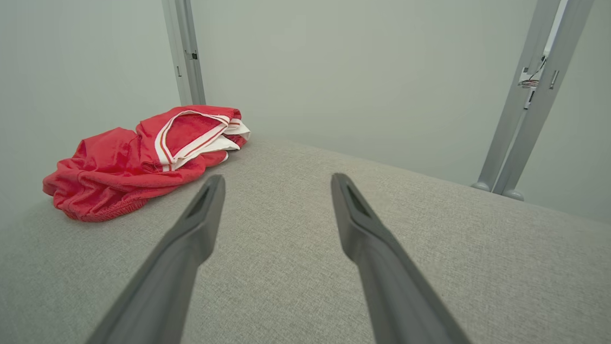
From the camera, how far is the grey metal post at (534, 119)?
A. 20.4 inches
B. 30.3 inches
A. 20.4 inches
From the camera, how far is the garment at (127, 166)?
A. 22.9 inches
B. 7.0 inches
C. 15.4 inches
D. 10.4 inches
C. 15.4 inches
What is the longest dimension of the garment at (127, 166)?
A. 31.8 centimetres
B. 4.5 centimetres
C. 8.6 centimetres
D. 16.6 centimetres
A. 31.8 centimetres
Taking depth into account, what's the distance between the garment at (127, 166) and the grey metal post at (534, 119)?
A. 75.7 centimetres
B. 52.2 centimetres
A. 75.7 centimetres
